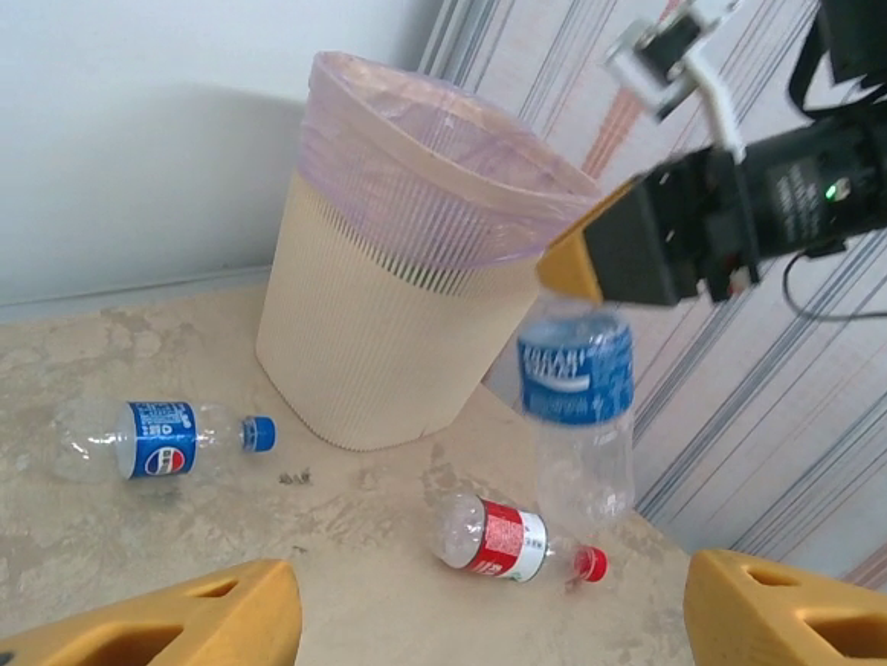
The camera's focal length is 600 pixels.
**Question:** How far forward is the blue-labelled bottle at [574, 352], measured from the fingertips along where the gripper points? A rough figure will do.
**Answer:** 0.21 metres

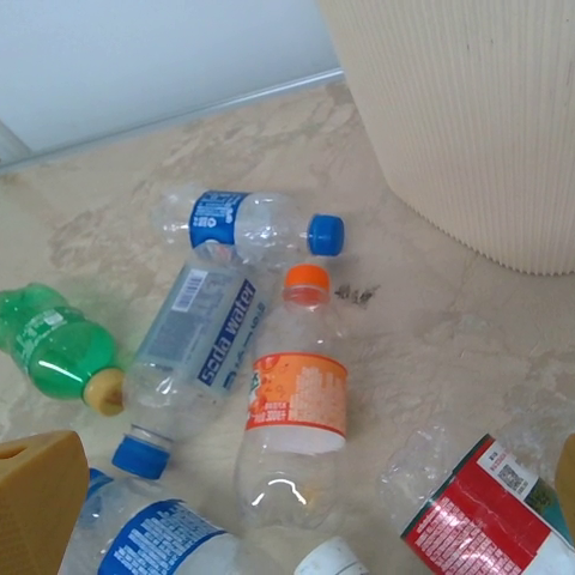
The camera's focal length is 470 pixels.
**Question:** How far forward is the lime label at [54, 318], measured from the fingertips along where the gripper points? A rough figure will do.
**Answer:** 0.23 metres

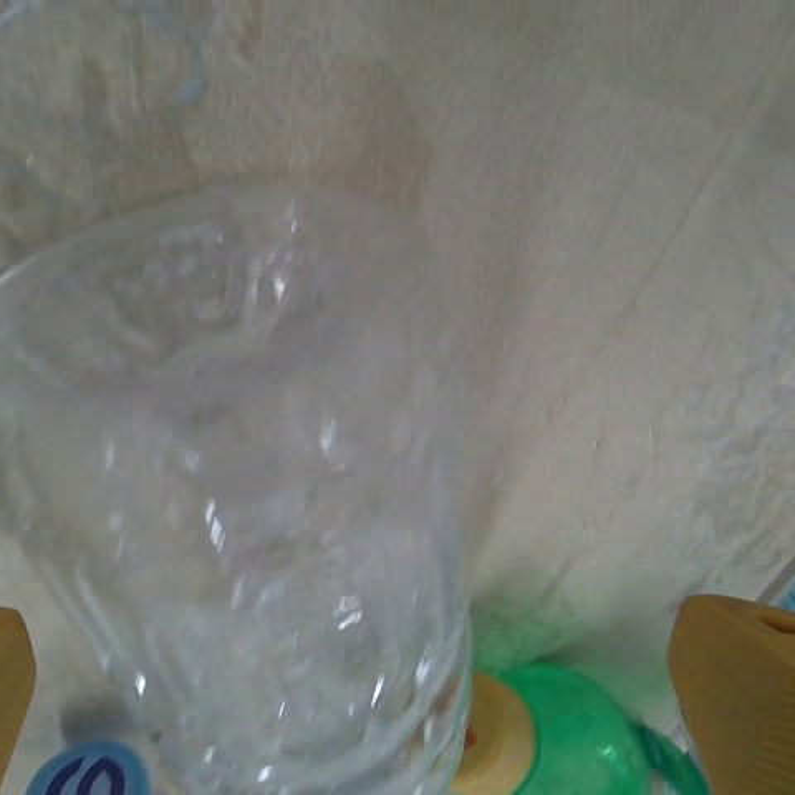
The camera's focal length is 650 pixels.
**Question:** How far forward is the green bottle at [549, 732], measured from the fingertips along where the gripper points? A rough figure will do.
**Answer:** 0.07 metres

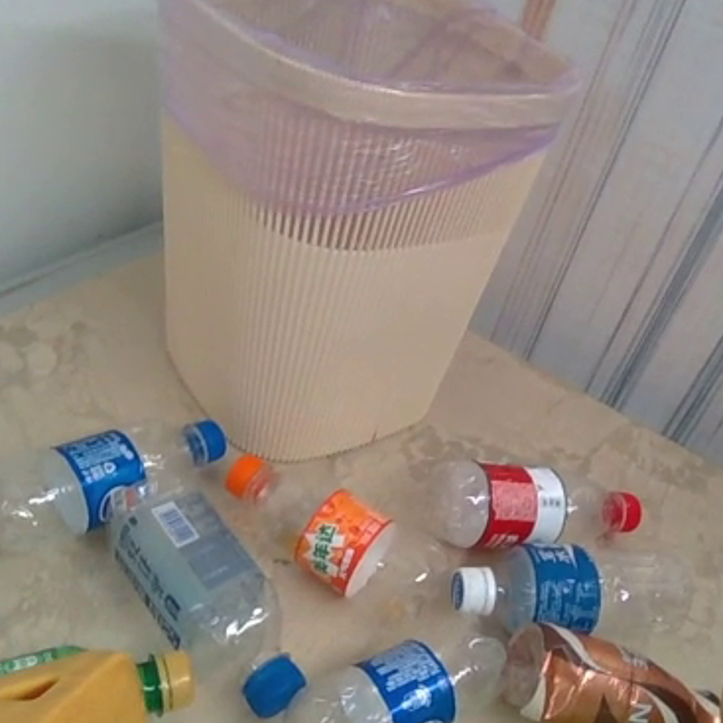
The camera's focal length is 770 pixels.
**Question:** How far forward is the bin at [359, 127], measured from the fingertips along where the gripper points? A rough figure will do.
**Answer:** 0.36 metres

